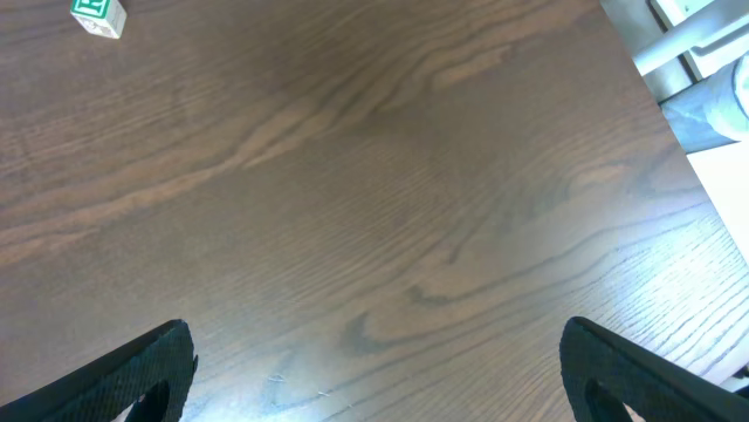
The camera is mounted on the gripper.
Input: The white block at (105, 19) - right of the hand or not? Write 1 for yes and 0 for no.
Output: 0
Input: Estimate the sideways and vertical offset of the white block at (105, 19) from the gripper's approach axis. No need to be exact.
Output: left: 25 cm / up: 9 cm
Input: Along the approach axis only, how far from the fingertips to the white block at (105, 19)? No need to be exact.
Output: approx. 31 cm
